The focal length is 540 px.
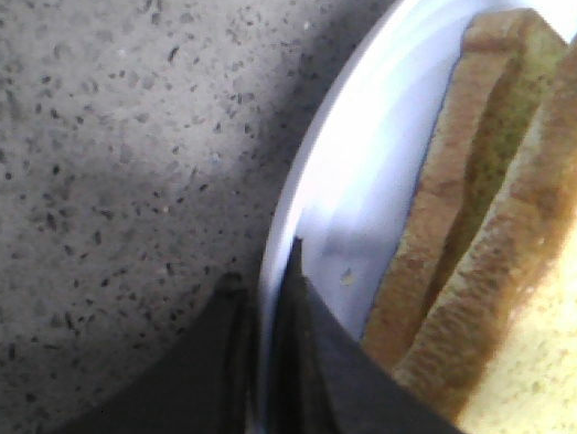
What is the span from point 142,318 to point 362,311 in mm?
67

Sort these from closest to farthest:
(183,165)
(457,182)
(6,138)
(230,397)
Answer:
1. (230,397)
2. (6,138)
3. (183,165)
4. (457,182)

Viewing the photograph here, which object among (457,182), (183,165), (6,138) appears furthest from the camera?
(457,182)

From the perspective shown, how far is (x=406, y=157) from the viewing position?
162mm

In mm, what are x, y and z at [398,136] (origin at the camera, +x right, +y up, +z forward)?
(32, 24, 159)

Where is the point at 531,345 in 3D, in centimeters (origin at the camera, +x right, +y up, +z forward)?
(5.3, -2.8, 12.2)

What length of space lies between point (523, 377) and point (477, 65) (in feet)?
0.28

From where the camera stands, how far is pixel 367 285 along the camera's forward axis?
0.538ft

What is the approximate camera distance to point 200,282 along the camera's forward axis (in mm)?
135

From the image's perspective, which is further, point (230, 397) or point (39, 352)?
point (39, 352)

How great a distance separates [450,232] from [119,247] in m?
0.09

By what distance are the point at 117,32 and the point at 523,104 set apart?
0.353ft

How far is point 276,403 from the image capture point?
11.1 centimetres

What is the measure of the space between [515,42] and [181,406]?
0.13 meters

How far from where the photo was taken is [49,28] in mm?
109

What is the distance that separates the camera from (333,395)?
0.243 feet

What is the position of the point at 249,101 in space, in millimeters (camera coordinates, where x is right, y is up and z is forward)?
(-10, 29, 134)

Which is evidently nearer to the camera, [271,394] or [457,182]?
[271,394]

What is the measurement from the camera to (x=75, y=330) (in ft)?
0.40

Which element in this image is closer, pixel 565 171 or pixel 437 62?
pixel 565 171

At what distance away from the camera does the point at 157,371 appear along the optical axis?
0.08 metres

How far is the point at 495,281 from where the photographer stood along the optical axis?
0.397ft
